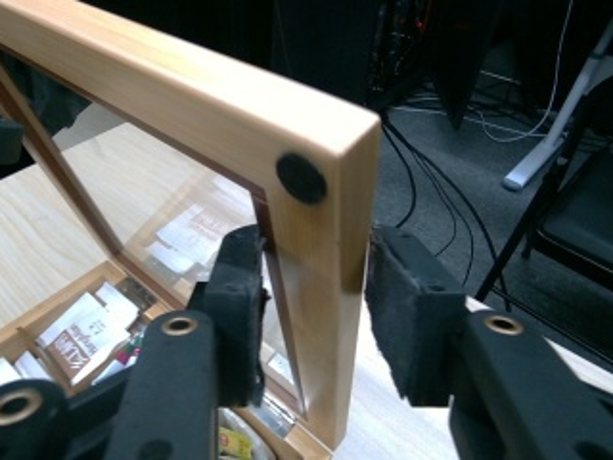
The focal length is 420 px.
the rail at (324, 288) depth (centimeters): 9.8
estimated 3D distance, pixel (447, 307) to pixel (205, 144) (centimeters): 5.9
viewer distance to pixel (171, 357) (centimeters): 5.9
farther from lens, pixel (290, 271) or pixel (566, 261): pixel (566, 261)
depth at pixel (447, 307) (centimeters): 7.5
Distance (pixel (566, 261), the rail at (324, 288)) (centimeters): 89.4
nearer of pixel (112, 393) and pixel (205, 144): pixel (112, 393)
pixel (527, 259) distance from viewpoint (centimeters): 134.4
